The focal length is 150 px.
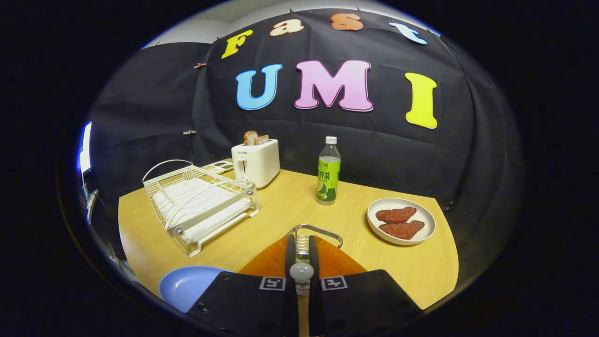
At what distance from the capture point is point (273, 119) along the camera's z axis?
0.69 m

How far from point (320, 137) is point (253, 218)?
1.547 feet

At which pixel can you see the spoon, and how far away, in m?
[301, 269], 0.076 m

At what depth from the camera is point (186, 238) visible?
22.7cm

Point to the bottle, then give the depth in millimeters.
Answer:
(328,171), 400 millimeters

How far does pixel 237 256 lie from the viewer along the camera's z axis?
9.51 inches

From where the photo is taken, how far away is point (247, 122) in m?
0.75

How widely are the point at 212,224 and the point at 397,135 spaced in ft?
2.38

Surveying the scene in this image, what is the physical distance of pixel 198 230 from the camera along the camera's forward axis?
0.26 m

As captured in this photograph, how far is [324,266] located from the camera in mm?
83

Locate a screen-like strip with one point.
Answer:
(85, 147)

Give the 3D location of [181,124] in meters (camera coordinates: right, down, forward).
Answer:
(-0.826, -0.393, 0.734)

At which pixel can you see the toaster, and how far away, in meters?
(256, 162), 0.474 meters

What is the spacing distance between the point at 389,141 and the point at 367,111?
0.17m

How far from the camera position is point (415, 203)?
0.37 m

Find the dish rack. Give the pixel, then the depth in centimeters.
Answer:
(199, 203), 38.2 centimeters

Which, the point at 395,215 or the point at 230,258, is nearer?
the point at 230,258

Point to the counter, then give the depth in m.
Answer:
(290, 205), 0.441 m

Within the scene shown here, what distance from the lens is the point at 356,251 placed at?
0.850ft

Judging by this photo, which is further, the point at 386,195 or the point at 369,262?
the point at 386,195

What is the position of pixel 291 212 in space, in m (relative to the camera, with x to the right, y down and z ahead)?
(-0.033, 0.118, 0.408)

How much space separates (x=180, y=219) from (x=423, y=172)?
92.6 cm

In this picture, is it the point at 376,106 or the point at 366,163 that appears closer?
the point at 376,106
